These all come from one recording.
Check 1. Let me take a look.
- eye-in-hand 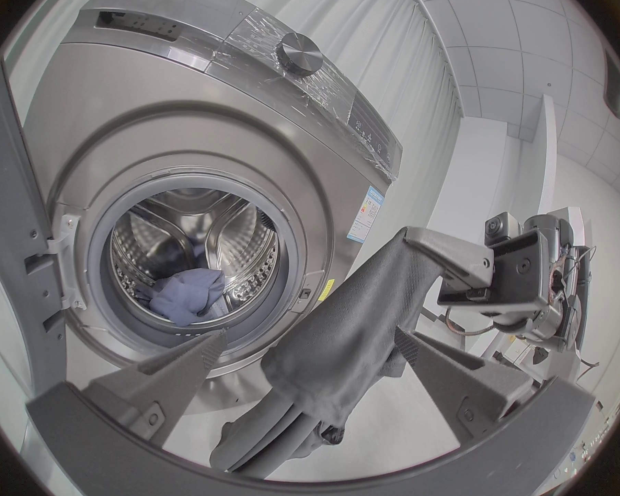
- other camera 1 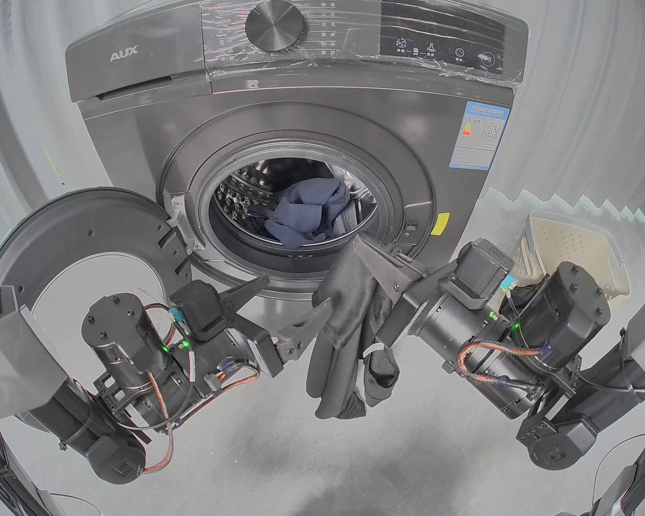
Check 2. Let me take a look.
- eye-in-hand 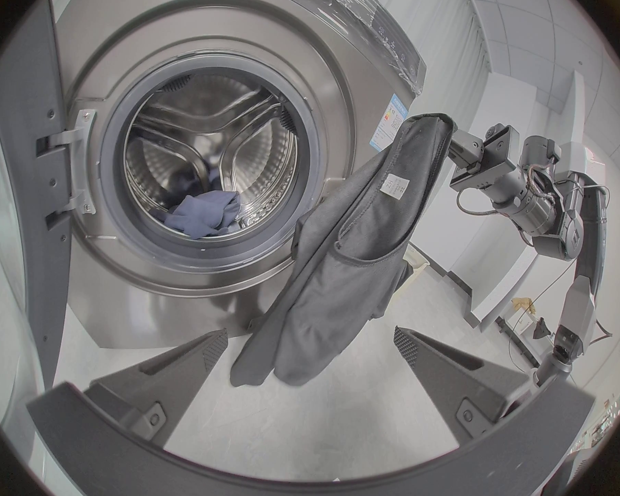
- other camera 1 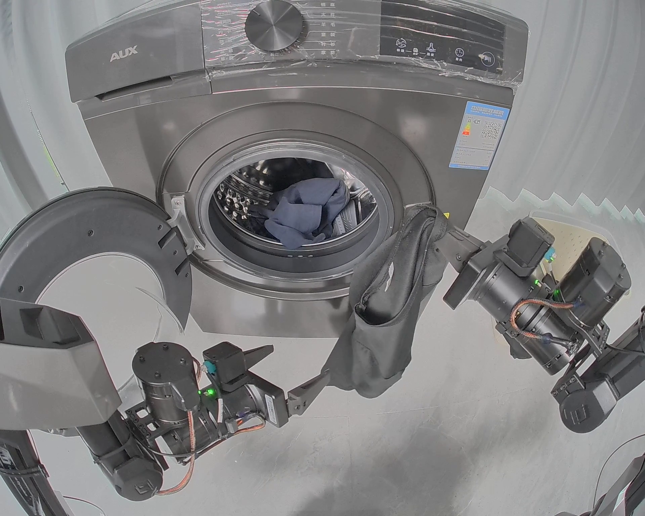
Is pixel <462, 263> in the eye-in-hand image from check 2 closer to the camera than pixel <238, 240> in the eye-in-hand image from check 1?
No

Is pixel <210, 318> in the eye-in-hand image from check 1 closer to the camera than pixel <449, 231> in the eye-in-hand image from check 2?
Yes

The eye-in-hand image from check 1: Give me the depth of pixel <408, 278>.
113mm

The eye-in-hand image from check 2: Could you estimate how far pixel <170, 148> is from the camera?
344mm

